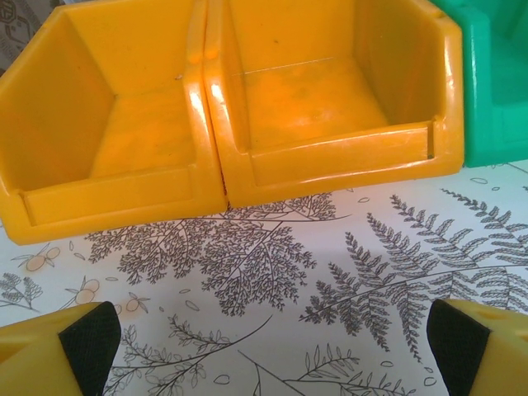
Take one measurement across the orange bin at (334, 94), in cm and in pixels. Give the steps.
Actual size ≈ 12.0 cm
Edge pixels: (209, 103), (462, 97)
Size in pixels = sqrt((462 - 209)^2 + (103 - 97)^2) = 253 px
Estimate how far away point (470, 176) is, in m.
0.190
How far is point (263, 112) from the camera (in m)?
0.253
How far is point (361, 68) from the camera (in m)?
0.269
